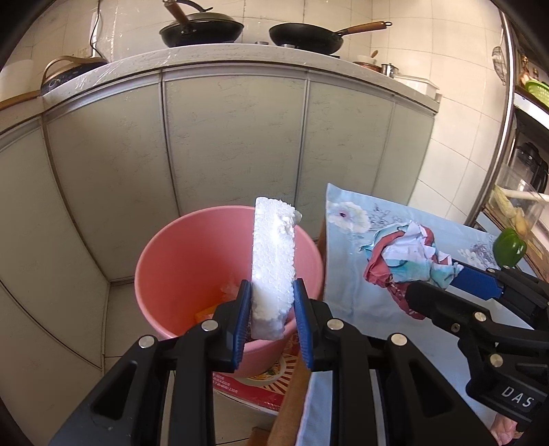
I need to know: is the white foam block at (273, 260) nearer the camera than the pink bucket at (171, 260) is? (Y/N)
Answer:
Y.
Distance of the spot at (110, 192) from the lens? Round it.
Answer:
Roughly 47cm.
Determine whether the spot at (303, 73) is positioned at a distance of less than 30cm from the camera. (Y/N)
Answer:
N.
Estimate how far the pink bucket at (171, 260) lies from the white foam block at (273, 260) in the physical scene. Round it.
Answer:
Roughly 21cm.
